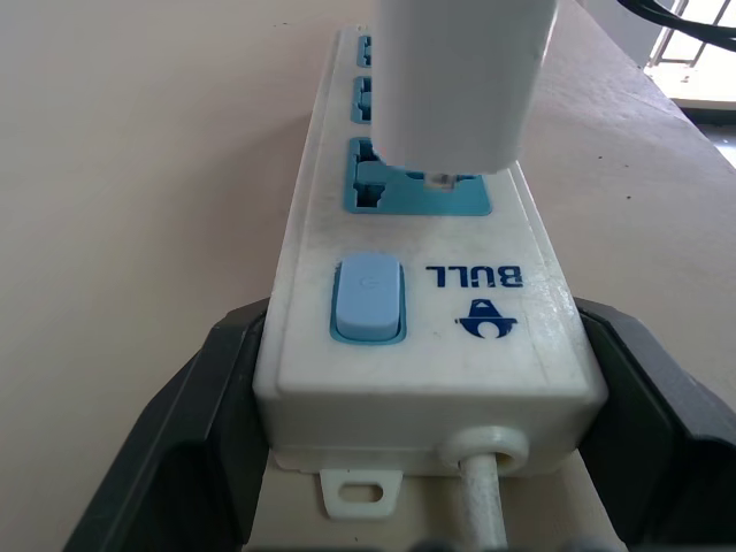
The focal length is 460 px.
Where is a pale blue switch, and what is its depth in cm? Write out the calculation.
Position in the image: (369, 282)
Endpoints: (337, 297), (399, 297)
Apparent size = 399 - 337 = 62 px
Real size ~ 1.1 cm
Depth = focal length * real size / apparent size = 460 * 1.1 / 62 = 8.2 cm
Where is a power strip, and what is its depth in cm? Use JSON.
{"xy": [489, 370], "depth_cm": 7.3}
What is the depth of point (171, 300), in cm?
12.3
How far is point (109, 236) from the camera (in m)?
0.140
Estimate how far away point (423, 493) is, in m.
0.089
